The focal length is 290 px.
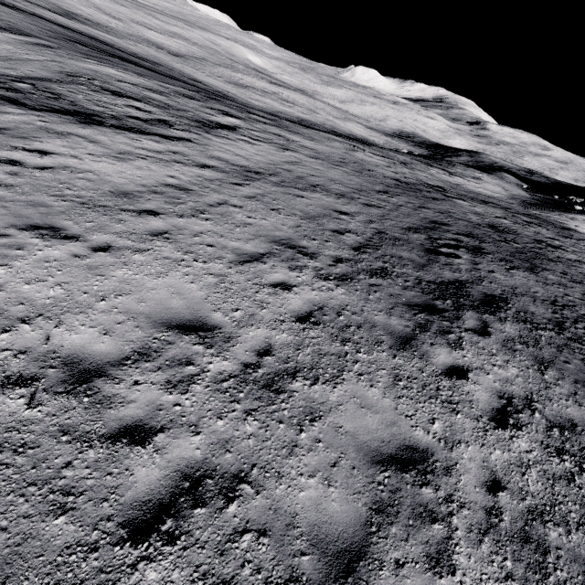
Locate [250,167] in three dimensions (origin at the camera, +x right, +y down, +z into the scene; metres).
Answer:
(-1.82, -5.47, 12.83)

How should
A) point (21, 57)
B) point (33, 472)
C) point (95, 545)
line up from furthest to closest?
point (21, 57)
point (33, 472)
point (95, 545)

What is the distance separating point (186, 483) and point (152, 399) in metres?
1.25

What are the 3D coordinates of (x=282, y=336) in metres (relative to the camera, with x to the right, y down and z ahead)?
(-0.19, 0.88, 5.77)

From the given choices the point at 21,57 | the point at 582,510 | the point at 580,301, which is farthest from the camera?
the point at 21,57

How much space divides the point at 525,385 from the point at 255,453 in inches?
229

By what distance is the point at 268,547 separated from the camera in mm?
3299

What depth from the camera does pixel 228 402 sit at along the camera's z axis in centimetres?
450

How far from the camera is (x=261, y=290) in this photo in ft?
21.7

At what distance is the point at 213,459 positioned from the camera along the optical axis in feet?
12.6

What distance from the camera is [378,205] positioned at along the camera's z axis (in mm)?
13758

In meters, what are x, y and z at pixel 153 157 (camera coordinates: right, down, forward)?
(-4.99, -4.83, 10.47)

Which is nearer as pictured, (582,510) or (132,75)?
(582,510)

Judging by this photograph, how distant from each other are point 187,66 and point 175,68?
9325mm

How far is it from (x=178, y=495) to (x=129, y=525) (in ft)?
1.72

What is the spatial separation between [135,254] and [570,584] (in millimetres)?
8682

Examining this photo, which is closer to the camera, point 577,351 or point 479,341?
point 479,341

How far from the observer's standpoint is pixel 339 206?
39.9ft

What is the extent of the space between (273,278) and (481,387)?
4936 mm

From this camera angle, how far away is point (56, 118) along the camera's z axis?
35.0ft

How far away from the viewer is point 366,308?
7039 mm

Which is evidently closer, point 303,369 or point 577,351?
point 303,369

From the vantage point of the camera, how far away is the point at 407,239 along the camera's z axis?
11109 mm
